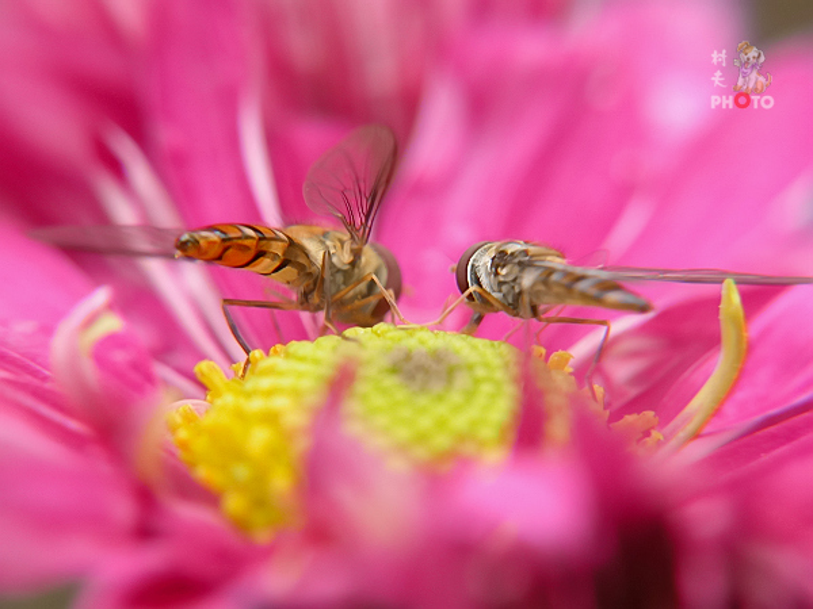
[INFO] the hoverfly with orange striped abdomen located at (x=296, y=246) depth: 5.7 cm
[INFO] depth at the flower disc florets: 5.1 cm
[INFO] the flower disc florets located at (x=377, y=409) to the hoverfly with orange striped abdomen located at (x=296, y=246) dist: 0.9 cm
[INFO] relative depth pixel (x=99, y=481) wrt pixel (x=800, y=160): -2.1 cm
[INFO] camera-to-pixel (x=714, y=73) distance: 7.1 cm
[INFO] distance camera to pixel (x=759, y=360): 5.8 cm
